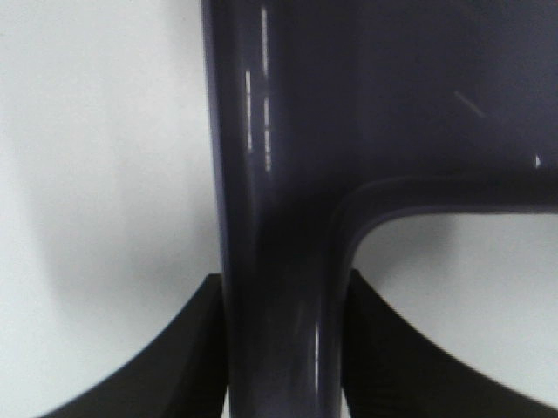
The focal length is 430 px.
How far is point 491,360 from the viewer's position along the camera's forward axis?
0.13m

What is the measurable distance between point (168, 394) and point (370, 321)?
4.4 cm

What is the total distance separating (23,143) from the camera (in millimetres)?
125

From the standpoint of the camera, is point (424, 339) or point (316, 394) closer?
point (424, 339)

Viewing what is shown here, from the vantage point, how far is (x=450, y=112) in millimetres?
111

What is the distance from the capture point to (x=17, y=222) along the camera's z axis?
0.434 ft

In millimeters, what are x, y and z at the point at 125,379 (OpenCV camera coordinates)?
(-25, 31, 71)

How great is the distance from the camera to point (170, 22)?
0.366 feet

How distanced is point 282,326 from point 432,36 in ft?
0.29

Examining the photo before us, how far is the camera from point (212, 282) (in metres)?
0.11

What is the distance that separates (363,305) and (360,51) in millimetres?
61

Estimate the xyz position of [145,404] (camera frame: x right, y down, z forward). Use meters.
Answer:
(-0.019, 0.031, 0.063)

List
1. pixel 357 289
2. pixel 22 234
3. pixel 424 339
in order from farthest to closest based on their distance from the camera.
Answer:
pixel 22 234, pixel 357 289, pixel 424 339

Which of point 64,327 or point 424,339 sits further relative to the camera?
point 64,327

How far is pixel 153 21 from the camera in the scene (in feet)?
0.37

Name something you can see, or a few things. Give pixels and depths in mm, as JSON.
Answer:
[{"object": "handle", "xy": [279, 287], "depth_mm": 123}]

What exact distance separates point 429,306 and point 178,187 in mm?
81

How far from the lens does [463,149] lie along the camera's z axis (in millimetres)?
113
